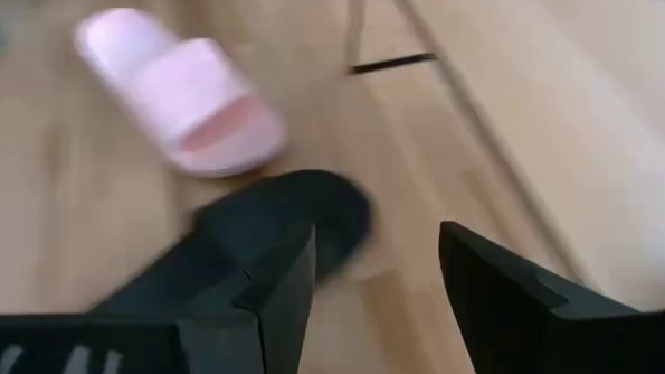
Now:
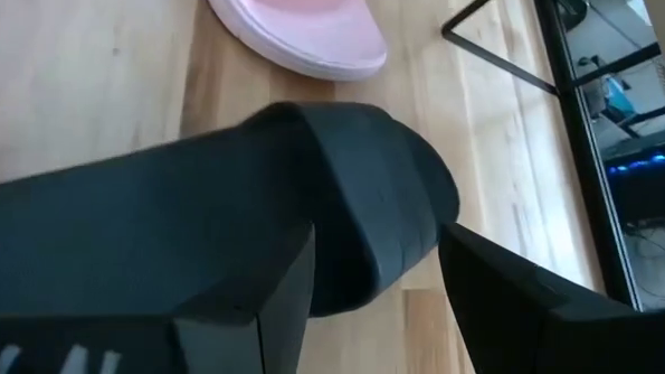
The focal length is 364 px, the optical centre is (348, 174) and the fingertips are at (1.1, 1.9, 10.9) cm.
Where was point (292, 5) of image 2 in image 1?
[215, 137]
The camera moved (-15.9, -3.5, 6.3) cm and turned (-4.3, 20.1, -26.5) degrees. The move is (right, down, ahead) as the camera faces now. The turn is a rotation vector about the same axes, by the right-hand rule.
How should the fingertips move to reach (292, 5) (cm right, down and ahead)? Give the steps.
Match in image 1: (215, 137)
Lens distortion: small
Without the rotation = (215, 137) rotated by (4.3, -20.1, 26.5) degrees = (90, -3)
Disparity in x = 90 - 292 = -202 px
Pixels from centre = 90 - 348 = -258 px
Depth = (focal length × move right - pixels from centre × move ahead) / disparity = (364 × (-15.9) - (-258) × 6.3) / (-202) = (-5787.6 - (-1625.4)) / (-202) = -4162.2 / (-202) = 20.6 cm
Right of the camera = (x - centre x) × depth / focal length = (292 - 348) × 20.6 / 364 = -3.2 cm
Down from the camera = (y - centre y) × depth / focal length = (5 - 174) × 20.6 / 364 = -9.6 cm
Offset = (right, down, depth) - fingertips = (-3.2, -9.6, 20.6) - (1.1, 1.9, 10.9) = (-4.3, -11.5, 9.7) cm
Between the fingers? no
